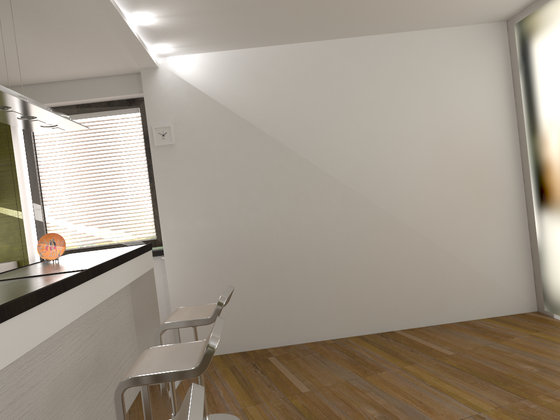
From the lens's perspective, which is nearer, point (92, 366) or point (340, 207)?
point (92, 366)

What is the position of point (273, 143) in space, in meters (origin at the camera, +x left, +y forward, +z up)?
(0.06, 4.45, 0.61)

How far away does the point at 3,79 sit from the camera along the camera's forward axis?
4.18 meters

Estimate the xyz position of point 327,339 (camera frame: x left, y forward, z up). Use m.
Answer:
(-0.44, 4.51, -1.21)

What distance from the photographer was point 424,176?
453 centimetres

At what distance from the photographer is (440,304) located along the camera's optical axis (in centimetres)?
456

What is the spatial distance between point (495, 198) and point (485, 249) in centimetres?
48

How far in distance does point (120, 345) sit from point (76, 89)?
2.41 m

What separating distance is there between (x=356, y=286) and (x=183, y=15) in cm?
274

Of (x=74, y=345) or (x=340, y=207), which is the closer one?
(x=74, y=345)

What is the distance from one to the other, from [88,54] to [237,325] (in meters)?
2.62

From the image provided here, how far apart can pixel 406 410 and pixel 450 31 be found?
133 inches

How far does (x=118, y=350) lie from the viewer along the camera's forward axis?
340 centimetres

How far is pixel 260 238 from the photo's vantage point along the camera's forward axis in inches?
176

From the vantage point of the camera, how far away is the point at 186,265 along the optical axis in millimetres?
4426

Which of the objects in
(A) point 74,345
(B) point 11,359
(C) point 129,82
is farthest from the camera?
(C) point 129,82

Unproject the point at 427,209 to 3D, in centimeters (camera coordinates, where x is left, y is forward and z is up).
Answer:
(-138, 454, 1)

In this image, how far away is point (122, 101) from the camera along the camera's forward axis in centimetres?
463

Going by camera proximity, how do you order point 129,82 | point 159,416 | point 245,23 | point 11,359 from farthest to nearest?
point 129,82
point 245,23
point 159,416
point 11,359

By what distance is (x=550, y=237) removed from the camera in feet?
13.9

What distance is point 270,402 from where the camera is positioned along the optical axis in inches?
130

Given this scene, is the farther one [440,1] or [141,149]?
[141,149]

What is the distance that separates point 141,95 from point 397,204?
260 cm
